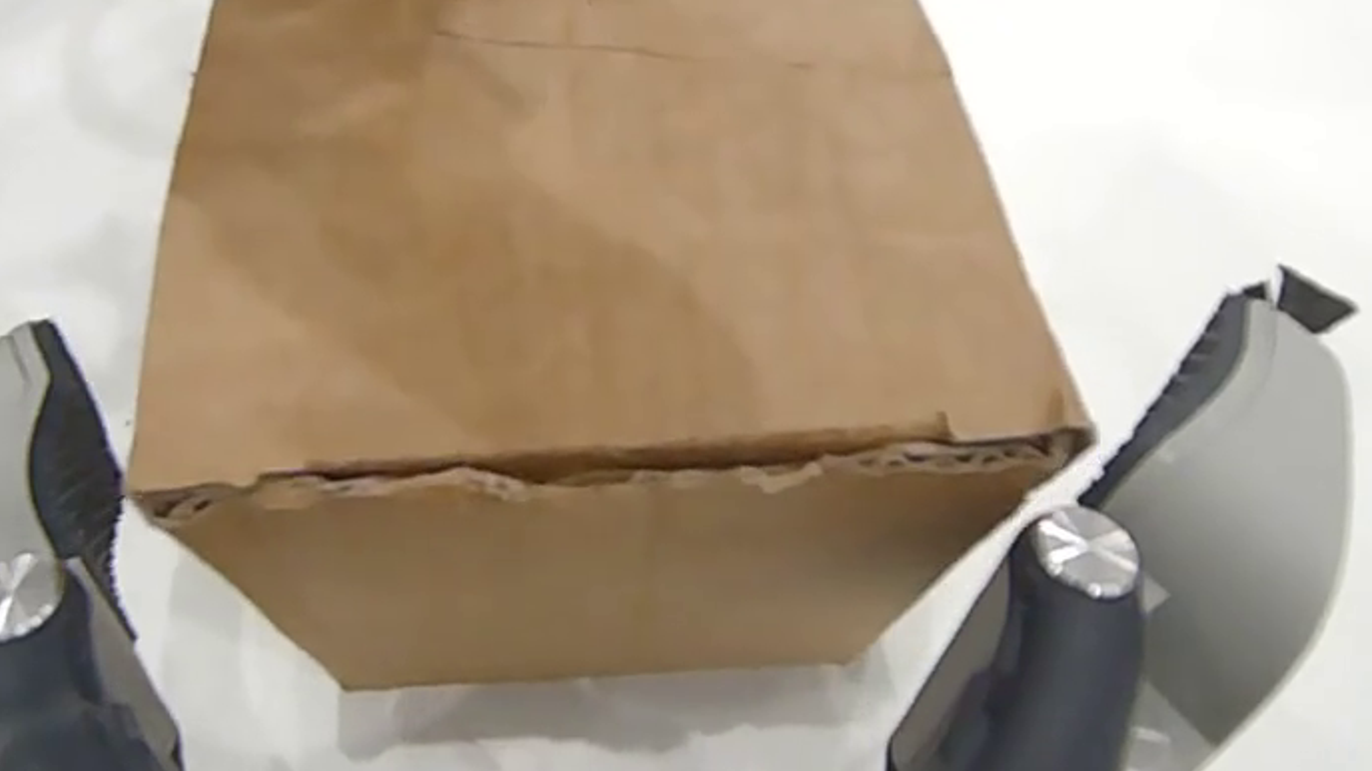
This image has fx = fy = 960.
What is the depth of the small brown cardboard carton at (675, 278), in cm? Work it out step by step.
True span: about 7.8 cm
Endpoints: (153, 300), (1019, 265)
Span in the image = sqrt((1019 - 153)^2 + (300 - 265)^2) = 867 px
Distance = focal length * true span / span in the image = 960 * 7.8 / 867 = 8.6 cm
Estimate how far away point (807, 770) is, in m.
0.139
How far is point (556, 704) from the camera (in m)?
0.145
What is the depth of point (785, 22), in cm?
9.9
